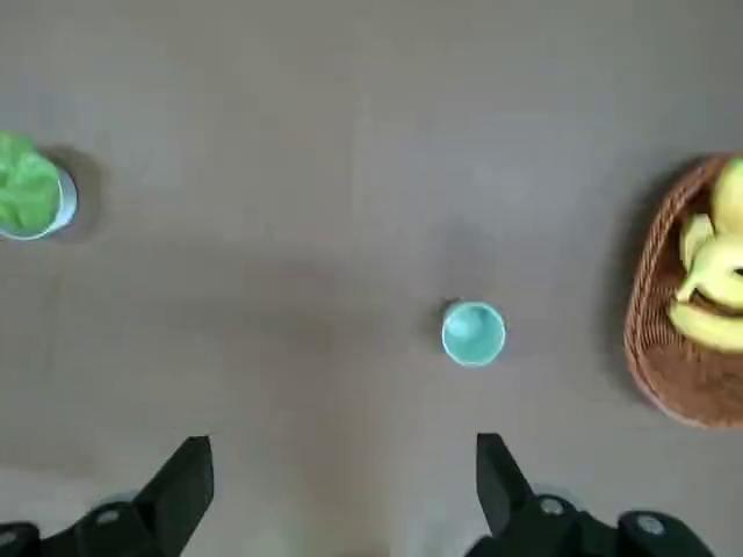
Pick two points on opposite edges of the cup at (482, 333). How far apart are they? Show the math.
Actual span ≈ 8.6 cm
Edges: (441, 333), (506, 333)
Span in pixels = 506 − 441 = 65 px
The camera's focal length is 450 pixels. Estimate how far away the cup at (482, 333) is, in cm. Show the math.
Distance from the camera = focal length × actual span ÷ span in pixels = 450 × 8.6 ÷ 65 = 59.5 cm
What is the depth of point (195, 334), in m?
0.66
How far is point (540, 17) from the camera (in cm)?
56.5
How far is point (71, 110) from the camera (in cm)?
61.7
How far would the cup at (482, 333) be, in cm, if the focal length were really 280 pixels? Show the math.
Distance from the camera = focal length × actual span ÷ span in pixels = 280 × 8.6 ÷ 65 = 37.0 cm
